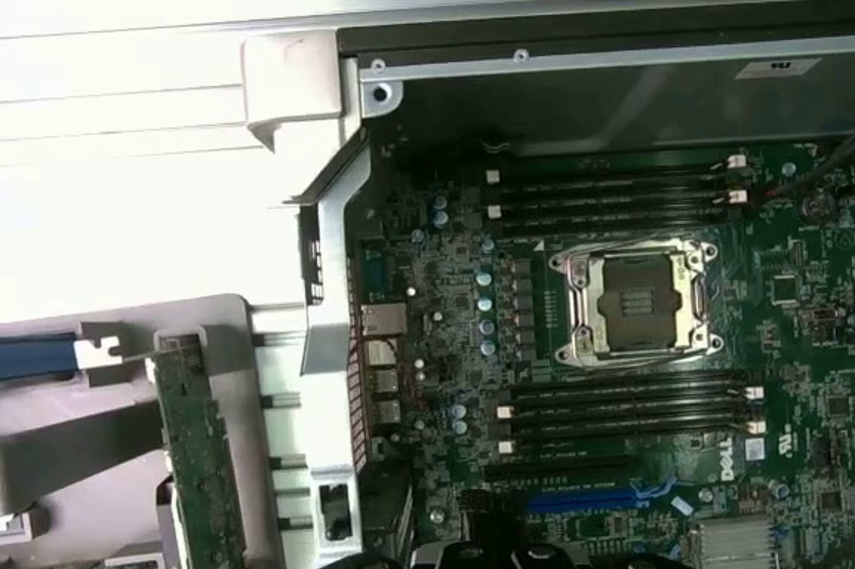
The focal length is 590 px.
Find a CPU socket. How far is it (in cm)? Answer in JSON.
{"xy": [637, 301], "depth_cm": 35.4}
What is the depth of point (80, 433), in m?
0.291
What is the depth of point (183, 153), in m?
0.369
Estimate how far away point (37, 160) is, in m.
0.368
